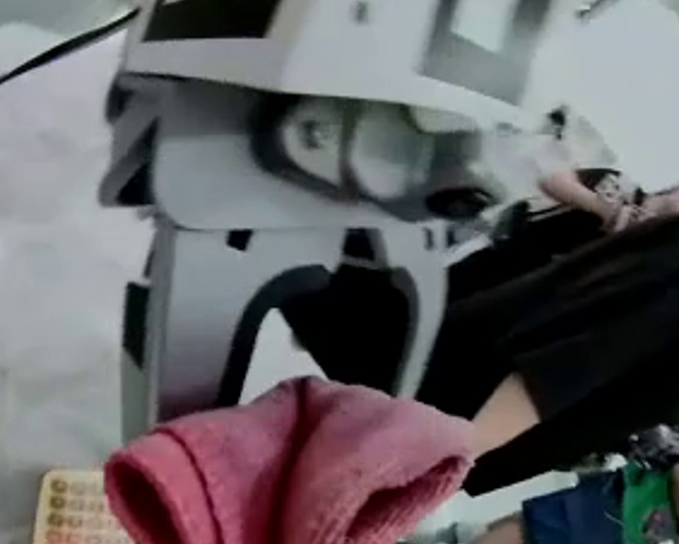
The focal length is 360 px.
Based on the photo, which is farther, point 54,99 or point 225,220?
point 54,99

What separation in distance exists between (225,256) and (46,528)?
0.210 meters

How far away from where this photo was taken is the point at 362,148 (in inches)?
3.24

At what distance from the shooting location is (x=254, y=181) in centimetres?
8.2

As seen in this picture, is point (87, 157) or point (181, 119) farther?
point (87, 157)

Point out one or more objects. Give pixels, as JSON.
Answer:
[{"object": "red cloth", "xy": [263, 523]}]

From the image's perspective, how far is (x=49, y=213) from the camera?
273mm

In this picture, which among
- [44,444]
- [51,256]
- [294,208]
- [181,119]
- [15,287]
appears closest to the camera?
[181,119]

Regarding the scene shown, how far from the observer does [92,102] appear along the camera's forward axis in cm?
40.0

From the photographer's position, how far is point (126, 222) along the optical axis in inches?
13.09

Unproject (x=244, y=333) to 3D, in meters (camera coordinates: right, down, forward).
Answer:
(-0.024, 0.015, 0.090)

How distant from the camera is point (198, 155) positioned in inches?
2.86

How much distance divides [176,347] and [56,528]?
0.617 feet

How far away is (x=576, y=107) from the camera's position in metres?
3.352

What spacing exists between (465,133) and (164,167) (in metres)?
0.071

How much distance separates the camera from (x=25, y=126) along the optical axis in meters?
0.304

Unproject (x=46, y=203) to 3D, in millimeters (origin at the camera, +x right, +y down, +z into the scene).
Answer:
(-264, -77, 277)

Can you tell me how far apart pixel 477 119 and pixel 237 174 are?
0.183 ft
